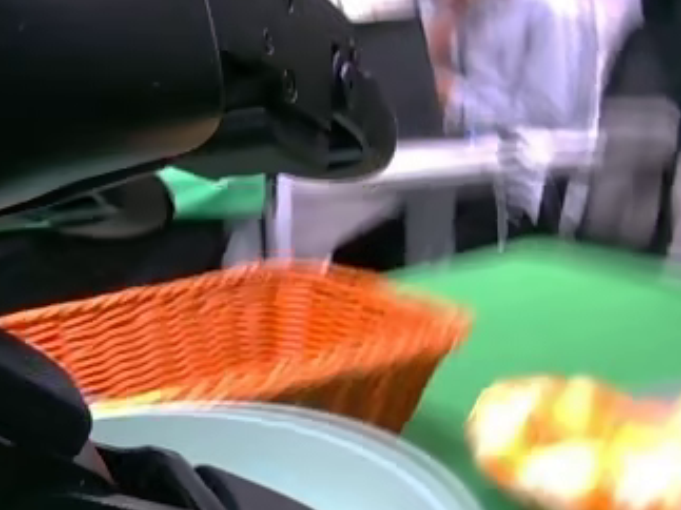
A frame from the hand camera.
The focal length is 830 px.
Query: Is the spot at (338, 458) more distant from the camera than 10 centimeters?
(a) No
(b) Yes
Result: (b) Yes
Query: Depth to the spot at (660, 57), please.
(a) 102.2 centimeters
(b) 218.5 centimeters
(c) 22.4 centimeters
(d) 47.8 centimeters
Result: (b) 218.5 centimeters
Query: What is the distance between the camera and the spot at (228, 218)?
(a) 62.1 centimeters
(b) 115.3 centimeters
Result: (b) 115.3 centimeters
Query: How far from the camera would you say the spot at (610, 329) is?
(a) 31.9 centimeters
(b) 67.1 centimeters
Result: (b) 67.1 centimeters
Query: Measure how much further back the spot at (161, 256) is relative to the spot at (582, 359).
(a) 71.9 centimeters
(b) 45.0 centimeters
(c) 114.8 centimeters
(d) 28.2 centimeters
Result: (b) 45.0 centimeters
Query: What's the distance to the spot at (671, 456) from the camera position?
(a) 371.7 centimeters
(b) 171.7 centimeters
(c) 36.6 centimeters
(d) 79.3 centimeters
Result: (c) 36.6 centimeters
